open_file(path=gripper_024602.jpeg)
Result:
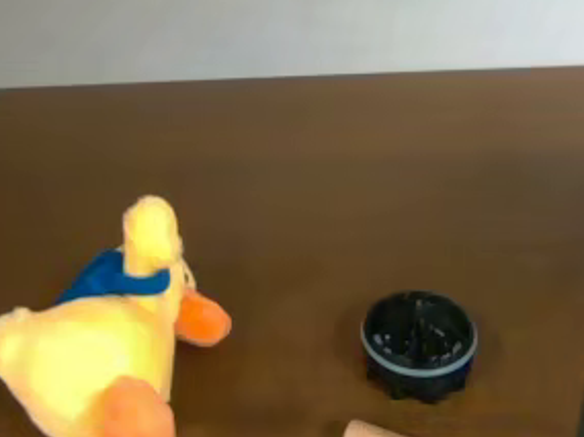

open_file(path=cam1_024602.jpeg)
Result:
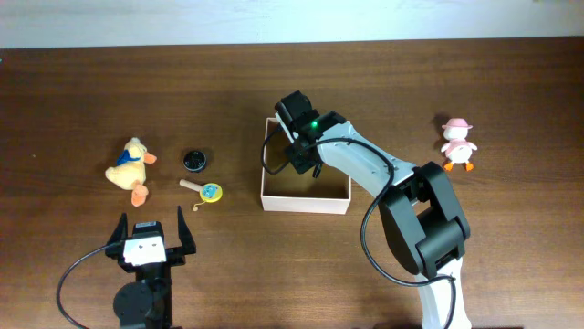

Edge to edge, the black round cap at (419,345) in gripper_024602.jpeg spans 5.1cm.
